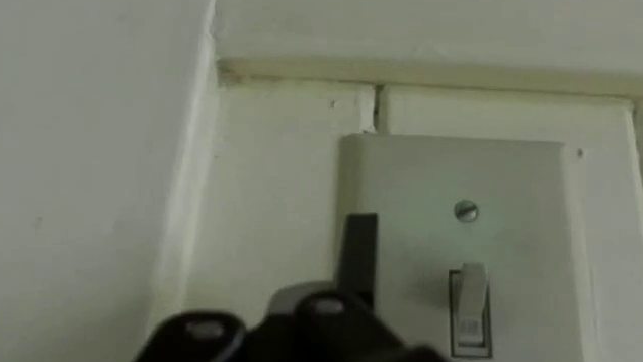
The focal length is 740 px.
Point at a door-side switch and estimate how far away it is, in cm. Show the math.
Pixel: (470, 303)
Endpoints: (468, 262), (471, 359)
Apparent size = √((471 - 468)² + (359 - 262)²) = 97 px
Physical size ≈ 2.5 cm
Depth = focal length × physical size / apparent size = 740 × 2.5 / 97 = 19.1 cm
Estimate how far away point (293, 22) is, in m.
0.224
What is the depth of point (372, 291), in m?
0.135
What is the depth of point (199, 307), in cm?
19.5
